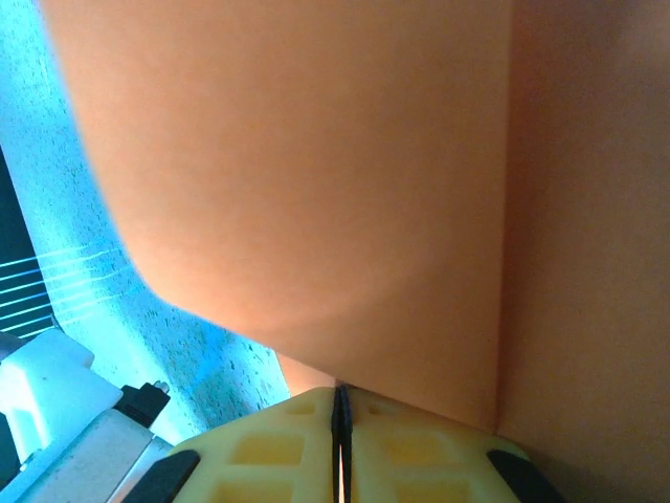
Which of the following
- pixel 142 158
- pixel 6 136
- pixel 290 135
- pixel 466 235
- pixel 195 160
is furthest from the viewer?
pixel 6 136

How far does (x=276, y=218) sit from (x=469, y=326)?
4.9cm

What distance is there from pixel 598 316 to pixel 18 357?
0.418ft

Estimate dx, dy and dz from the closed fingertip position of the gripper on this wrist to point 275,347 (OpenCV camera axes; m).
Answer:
(-0.018, -0.009, 0.020)

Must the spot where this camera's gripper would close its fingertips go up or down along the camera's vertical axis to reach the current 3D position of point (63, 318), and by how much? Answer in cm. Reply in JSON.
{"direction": "down", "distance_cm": 4.4}

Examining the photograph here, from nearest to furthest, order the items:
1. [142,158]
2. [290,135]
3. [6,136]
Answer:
[290,135] < [142,158] < [6,136]

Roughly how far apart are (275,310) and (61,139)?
213mm

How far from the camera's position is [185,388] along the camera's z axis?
0.19 meters

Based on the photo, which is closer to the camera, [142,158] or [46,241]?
[142,158]

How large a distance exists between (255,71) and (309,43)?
0.02 metres

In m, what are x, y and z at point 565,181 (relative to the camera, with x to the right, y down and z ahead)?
(0.029, -0.009, 0.051)

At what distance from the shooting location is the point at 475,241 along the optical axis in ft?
0.20

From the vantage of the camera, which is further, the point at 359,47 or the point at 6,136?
the point at 6,136

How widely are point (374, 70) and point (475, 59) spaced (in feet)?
0.06

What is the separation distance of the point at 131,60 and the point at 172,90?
0.03 metres

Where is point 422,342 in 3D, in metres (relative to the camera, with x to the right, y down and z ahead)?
(0.015, 0.015, 0.074)

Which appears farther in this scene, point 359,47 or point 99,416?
point 99,416

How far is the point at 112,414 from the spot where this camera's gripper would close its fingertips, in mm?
55

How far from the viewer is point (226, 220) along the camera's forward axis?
0.365ft

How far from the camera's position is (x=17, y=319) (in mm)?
572

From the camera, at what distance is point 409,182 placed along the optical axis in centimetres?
6.6

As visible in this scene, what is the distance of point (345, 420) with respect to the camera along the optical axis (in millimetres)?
74

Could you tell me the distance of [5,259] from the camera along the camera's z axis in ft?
1.78

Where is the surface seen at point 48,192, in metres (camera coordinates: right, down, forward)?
(-0.229, -0.050, 0.322)

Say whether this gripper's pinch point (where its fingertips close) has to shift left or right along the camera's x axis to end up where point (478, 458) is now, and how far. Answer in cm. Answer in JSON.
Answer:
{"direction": "right", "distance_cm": 1.9}

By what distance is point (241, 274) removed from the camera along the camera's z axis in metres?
0.11

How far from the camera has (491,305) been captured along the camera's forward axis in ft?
0.21
